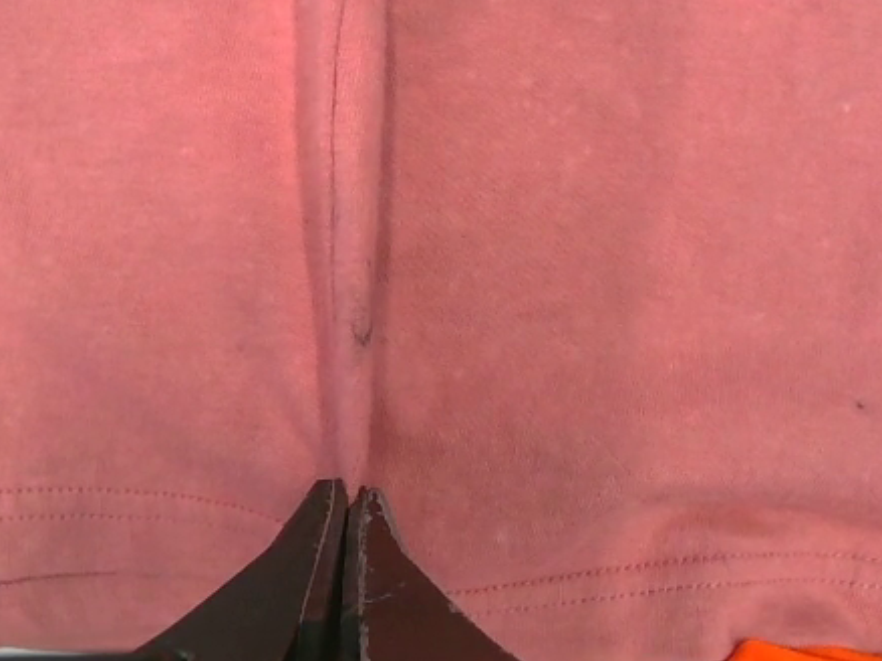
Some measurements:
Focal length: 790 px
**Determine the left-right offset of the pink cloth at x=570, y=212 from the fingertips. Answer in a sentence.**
It comes to 4.6 cm to the right.

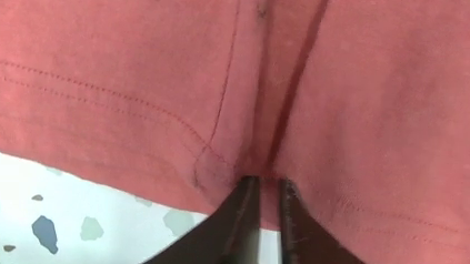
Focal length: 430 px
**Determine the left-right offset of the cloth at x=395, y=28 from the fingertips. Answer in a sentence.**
It comes to 4.1 cm to the right.

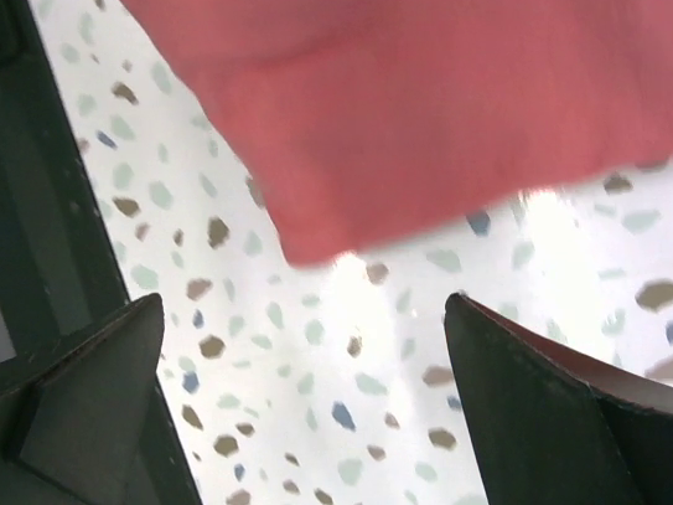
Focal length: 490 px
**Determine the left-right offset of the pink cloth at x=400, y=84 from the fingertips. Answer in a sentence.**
It comes to 4.6 cm to the right.

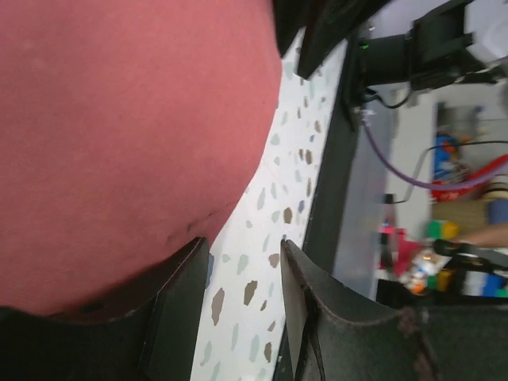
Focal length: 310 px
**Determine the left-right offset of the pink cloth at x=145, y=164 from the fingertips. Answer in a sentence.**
It comes to 3.2 cm to the left.

